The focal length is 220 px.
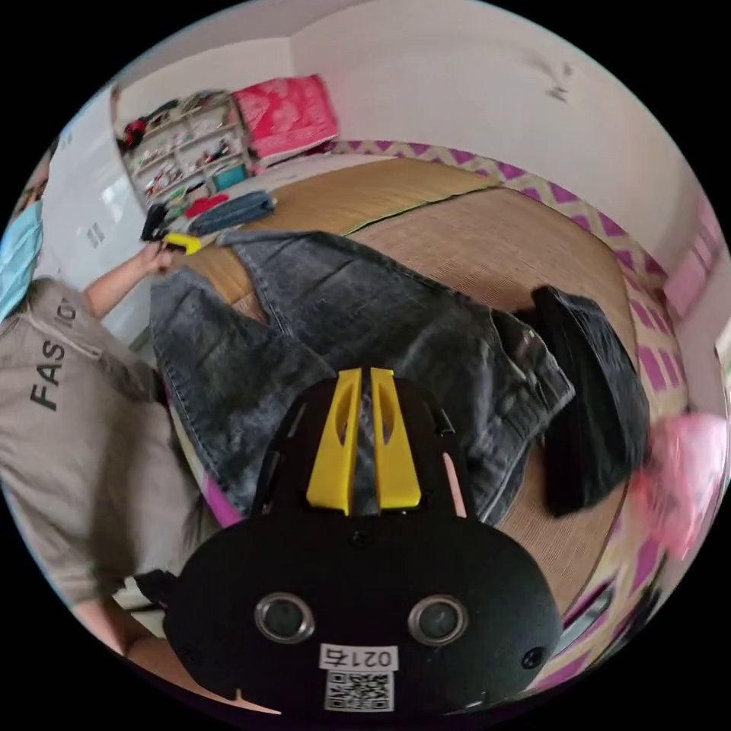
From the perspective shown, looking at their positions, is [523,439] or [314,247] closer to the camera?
[523,439]

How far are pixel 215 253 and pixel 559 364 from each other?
1.121m

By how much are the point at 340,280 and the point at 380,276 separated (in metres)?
0.098

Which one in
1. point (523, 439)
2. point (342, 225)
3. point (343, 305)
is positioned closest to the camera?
point (523, 439)

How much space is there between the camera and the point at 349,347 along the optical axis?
400 millimetres

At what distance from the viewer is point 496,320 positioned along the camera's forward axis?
36.4 cm

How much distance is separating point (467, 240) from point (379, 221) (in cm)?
32.0

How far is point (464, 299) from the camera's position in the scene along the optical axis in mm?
421

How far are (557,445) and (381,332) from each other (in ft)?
1.263

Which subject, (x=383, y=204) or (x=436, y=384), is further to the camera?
(x=383, y=204)

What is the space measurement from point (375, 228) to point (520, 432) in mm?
733

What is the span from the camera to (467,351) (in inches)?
13.62

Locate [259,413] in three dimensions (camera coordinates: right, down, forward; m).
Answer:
(-0.178, 0.063, 0.326)

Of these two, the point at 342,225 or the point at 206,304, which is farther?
the point at 342,225

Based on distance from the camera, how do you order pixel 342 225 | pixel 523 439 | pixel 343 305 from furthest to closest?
1. pixel 342 225
2. pixel 343 305
3. pixel 523 439

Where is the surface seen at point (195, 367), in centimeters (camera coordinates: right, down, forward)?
(-37.4, -1.6, 38.3)

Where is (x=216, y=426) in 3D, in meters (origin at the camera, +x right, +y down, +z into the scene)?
(-0.264, 0.089, 0.318)

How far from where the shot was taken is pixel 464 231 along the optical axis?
0.643m

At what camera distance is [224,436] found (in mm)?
308

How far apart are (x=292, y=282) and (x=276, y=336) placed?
0.676 ft

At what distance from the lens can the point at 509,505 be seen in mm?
255

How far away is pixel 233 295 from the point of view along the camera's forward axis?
0.515m

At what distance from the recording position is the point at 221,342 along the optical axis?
1.326 ft
